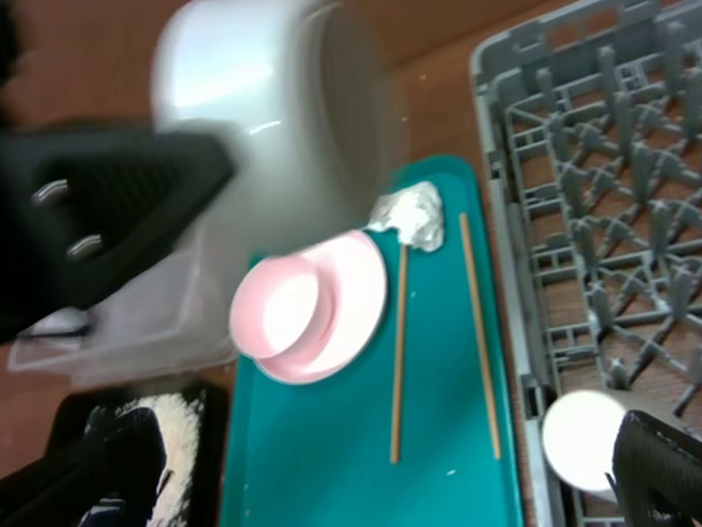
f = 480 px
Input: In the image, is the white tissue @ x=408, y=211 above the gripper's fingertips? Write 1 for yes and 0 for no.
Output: 1
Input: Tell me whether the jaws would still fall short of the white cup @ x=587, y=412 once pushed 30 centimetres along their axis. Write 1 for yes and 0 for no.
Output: 0
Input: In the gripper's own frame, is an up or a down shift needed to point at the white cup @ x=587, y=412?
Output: down
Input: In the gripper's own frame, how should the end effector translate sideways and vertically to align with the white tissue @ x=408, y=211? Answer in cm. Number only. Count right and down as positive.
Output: (2.0, 8.6)
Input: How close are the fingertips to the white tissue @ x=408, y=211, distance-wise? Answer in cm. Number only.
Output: 40.8
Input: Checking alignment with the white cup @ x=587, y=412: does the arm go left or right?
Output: right
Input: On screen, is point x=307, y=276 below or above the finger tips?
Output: above
